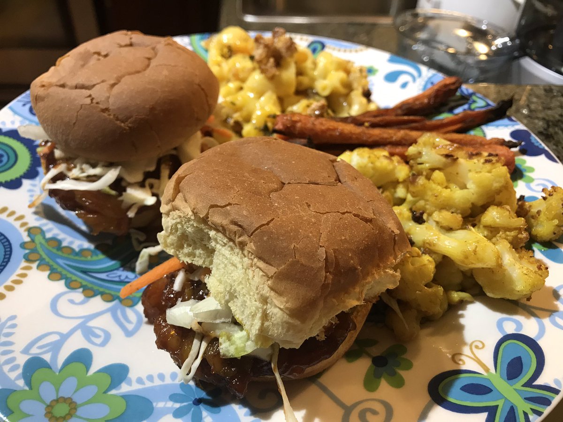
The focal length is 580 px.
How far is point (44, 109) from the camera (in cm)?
22.0
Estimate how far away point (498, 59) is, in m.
0.34
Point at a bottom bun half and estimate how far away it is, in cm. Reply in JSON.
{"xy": [339, 352], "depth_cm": 18.5}
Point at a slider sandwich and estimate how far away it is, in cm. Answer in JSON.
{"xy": [268, 263], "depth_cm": 16.2}
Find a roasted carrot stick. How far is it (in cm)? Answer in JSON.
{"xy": [361, 134], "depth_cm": 24.6}
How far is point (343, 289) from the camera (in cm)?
16.5
